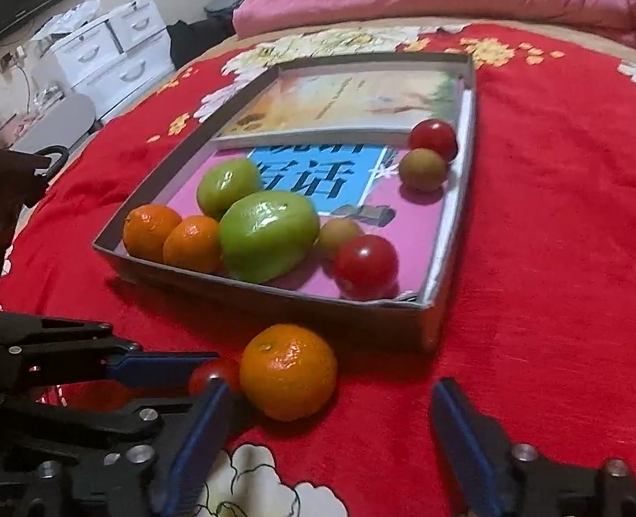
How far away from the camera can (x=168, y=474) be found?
66 millimetres

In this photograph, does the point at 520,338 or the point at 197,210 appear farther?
the point at 197,210

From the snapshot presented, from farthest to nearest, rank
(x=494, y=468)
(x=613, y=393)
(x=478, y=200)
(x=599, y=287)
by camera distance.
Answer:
(x=478, y=200)
(x=599, y=287)
(x=613, y=393)
(x=494, y=468)

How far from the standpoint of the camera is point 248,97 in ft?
1.116

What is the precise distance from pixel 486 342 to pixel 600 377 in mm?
54

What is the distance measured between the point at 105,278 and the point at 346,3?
69.2cm

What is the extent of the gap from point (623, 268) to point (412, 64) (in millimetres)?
284

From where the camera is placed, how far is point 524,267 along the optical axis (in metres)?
0.143

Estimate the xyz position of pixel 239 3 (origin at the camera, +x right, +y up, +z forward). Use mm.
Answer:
(-516, 1643, 1736)

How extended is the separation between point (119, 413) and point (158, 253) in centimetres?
11.1

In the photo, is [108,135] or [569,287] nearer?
[569,287]

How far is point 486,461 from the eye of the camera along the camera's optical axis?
0.067 metres

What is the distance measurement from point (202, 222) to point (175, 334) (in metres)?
0.064

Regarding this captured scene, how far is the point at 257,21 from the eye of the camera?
0.698 meters

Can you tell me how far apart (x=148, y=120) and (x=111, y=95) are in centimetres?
107.5

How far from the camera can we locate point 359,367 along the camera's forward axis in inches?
5.58

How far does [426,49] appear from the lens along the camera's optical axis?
351 millimetres

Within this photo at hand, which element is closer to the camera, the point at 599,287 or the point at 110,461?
the point at 110,461

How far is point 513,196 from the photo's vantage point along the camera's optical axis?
0.174 meters

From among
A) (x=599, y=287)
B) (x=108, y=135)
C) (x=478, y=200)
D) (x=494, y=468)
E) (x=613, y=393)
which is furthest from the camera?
(x=108, y=135)

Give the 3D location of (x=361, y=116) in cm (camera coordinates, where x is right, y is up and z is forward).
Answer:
(3.3, 11.4, 25.9)

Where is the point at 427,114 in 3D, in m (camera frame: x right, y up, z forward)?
(0.081, 0.112, 0.240)

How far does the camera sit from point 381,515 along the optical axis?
0.318ft
